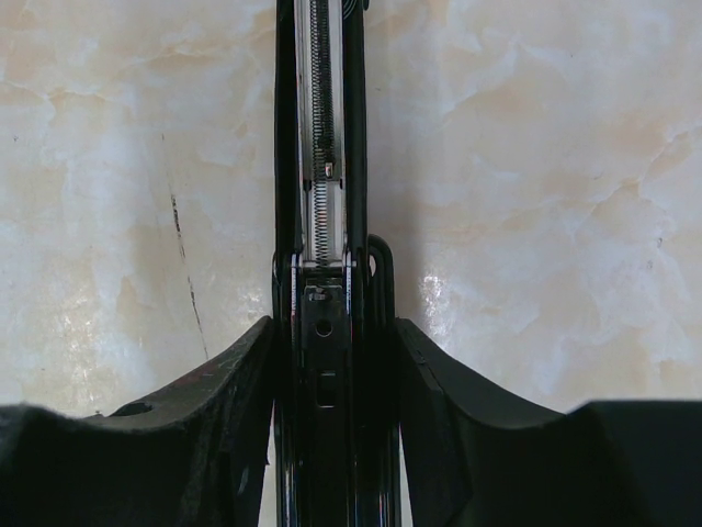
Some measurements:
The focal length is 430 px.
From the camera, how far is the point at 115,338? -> 6.0 in
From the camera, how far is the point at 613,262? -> 5.9 in
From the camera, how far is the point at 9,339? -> 6.0 in
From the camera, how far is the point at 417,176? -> 5.8 in
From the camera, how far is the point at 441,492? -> 3.1 in
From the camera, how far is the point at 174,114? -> 5.7 in
